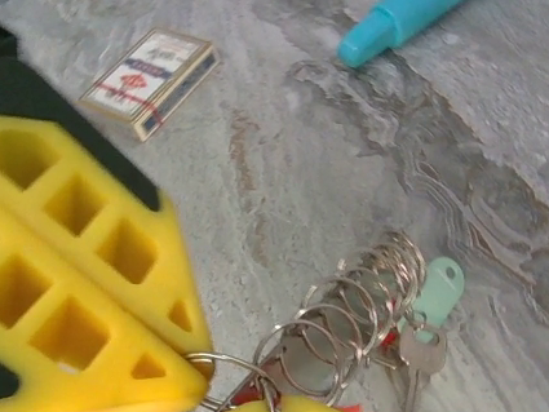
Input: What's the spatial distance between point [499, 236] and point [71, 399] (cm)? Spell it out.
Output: twenty-three centimetres
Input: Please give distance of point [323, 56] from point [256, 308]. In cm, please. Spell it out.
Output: nineteen centimetres
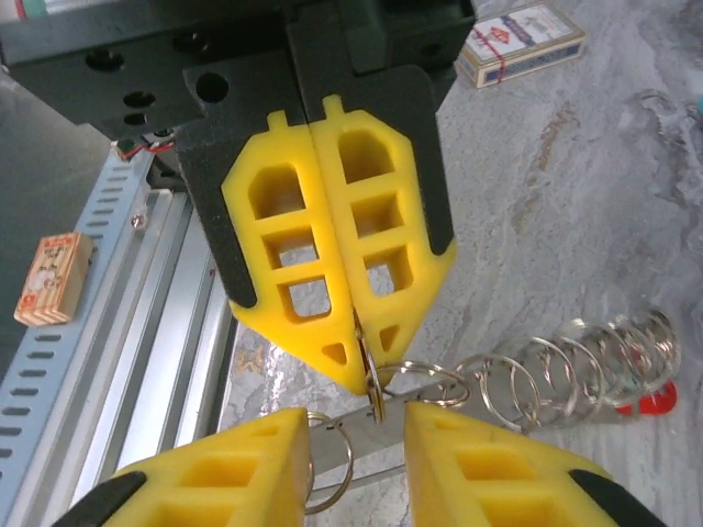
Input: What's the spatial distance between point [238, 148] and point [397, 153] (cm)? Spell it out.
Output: three centimetres
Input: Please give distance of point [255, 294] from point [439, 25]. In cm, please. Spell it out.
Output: seven centimetres
